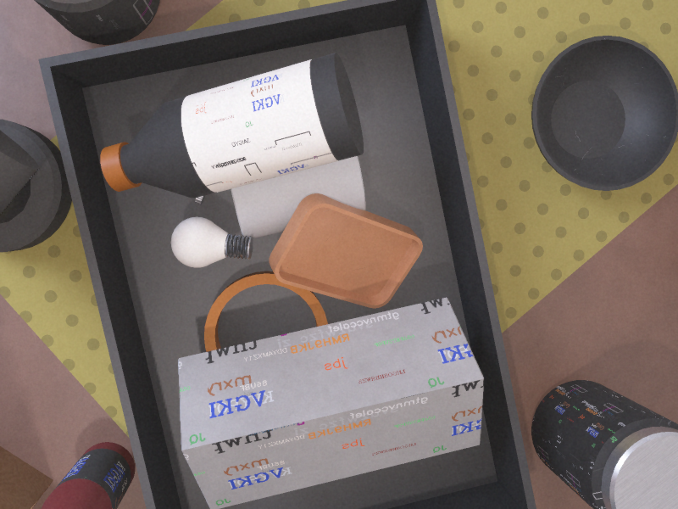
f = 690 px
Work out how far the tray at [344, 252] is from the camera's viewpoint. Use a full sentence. From the lens, the tray at [344, 252] is about 498 mm away.
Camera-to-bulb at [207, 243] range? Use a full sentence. Along the camera's viewing axis, the bulb at [207, 243] is 463 mm out.
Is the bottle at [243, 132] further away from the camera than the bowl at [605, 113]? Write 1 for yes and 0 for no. 0
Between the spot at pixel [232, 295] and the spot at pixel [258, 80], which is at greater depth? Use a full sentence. Comparing the spot at pixel [258, 80] and the spot at pixel [232, 295], the more distant object is the spot at pixel [232, 295].
